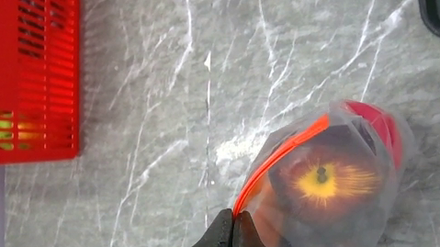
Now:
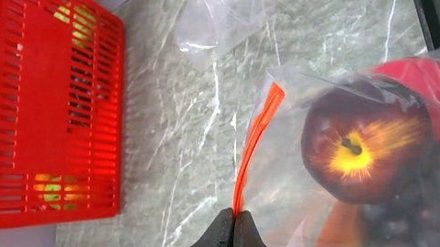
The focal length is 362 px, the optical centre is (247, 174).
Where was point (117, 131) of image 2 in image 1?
[74, 66]
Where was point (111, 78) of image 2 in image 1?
[66, 4]
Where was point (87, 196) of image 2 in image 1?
[43, 136]
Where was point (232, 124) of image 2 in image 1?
[206, 64]
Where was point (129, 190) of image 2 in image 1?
[89, 131]
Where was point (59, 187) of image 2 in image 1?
[10, 125]
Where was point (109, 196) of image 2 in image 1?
[67, 136]
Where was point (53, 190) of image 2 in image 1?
[2, 127]
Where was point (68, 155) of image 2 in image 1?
[20, 89]
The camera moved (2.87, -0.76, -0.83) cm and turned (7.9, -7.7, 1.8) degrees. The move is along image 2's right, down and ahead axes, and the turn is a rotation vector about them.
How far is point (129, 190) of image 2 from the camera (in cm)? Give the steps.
Match in image 1: (89, 131)
Lens distortion: small
Without the rotation = (89, 131) rotated by (-7.9, 7.7, -1.8) degrees = (144, 186)
Disparity in x = 144 − 129 = 15 px
Pixels from centre = 144 − 247 = -103 px
Depth = (focal length × move right − pixels from centre × move ahead) / disparity = (362 × 2.87 − (-103) × (-0.83)) / 15 = (1038.94 − 85.49) / 15 = 953.45 / 15 = 63.6 cm
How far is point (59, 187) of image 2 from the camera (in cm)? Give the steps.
Match in image 1: (10, 125)
Lens distortion: small
Without the rotation = (10, 125) rotated by (-7.9, 7.7, -1.8) degrees = (75, 183)
Disparity in x = 75 − 59 = 16 px
Pixels from centre = 75 − 247 = -172 px
Depth = (focal length × move right − pixels from centre × move ahead) / disparity = (362 × 2.87 − (-172) × (-0.83)) / 16 = (1038.94 − 142.76) / 16 = 896.18 / 16 = 56.0 cm
